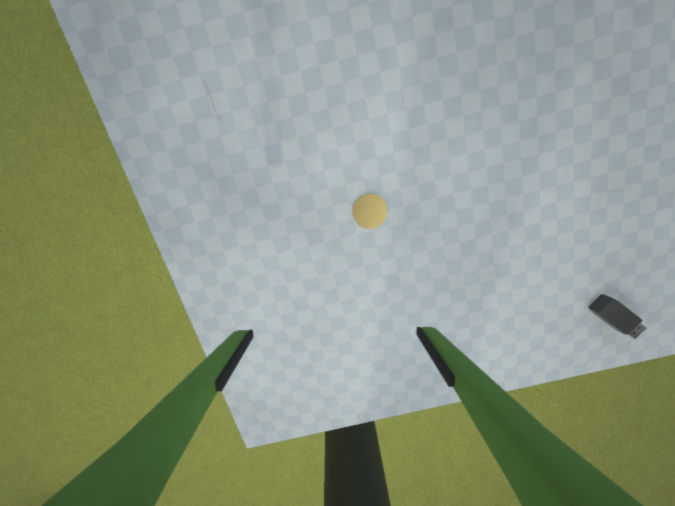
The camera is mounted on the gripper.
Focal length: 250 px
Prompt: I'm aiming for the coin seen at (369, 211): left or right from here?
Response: right

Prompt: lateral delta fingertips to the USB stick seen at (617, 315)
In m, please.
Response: right: 0.215 m

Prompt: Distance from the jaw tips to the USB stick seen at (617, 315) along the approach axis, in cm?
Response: approximately 6.8 cm

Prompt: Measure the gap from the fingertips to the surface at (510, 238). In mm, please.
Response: approximately 152 mm

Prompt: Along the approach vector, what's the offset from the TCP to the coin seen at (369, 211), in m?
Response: approximately 0.069 m

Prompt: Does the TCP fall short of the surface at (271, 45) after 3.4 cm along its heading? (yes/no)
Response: yes

